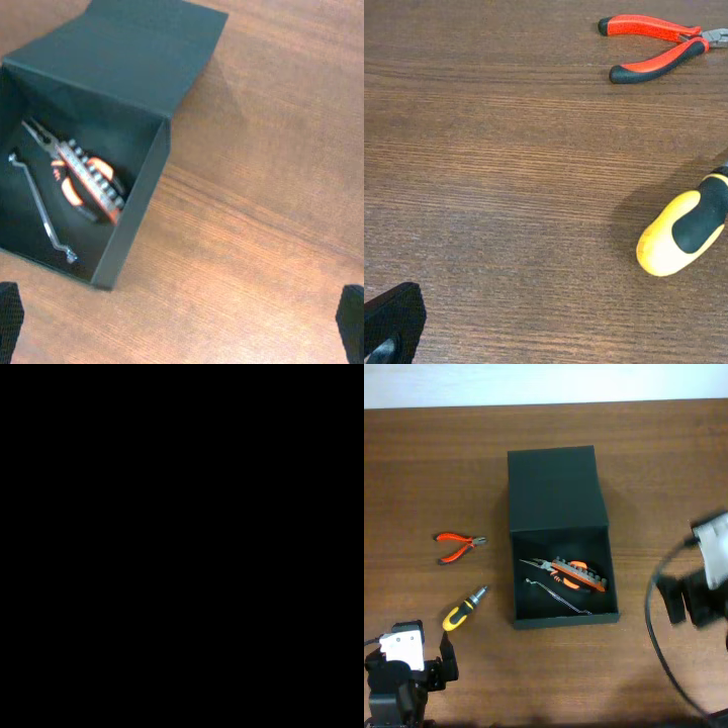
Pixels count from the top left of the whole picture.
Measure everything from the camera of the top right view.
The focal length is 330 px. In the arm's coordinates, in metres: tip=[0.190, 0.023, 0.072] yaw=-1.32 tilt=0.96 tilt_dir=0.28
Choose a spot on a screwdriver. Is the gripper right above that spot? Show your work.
Screwdriver: pixel (699, 210)
Where the gripper would land: (583, 327)
Gap right in the picture ~ 0.060 m
Gap up in the picture ~ 0.053 m
Picture right, in the arm's axes = (cos(yaw), sin(yaw)) = (cos(-1.32), sin(-1.32)) = (0.248, -0.969)
Picture up, in the arm's axes = (-sin(yaw), cos(yaw)) = (0.969, 0.248)
Move = gap right * picture right + gap up * picture up = 0.060 * (0.248, -0.969) + 0.053 * (0.969, 0.248) = (0.066, -0.045) m
New position = tip + move = (0.190, 0.023) + (0.066, -0.045) = (0.256, -0.022) m
Length of the move = sqrt(0.066**2 + (-0.045)**2) = 0.080 m
Lined up (within 0.02 m)? 0.080 >= 0.02, so no
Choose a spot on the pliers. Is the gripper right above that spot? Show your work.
Pliers: pixel (665, 64)
Where the gripper would land: (583, 327)
Gap right in the picture ~ 0.060 m
Gap up in the picture ~ 0.179 m
Picture right, in the arm's axes = (cos(yaw), sin(yaw)) = (cos(-1.32), sin(-1.32)) = (0.248, -0.969)
Picture up, in the arm's axes = (-sin(yaw), cos(yaw)) = (0.969, 0.248)
Move = gap right * picture right + gap up * picture up = 0.060 * (0.248, -0.969) + 0.179 * (0.969, 0.248) = (0.188, -0.014) m
New position = tip + move = (0.190, 0.023) + (0.188, -0.014) = (0.378, 0.009) m
Length of the move = sqrt(0.188**2 + (-0.014)**2) = 0.189 m
Lined up (within 0.02 m)? 0.189 >= 0.02, so no
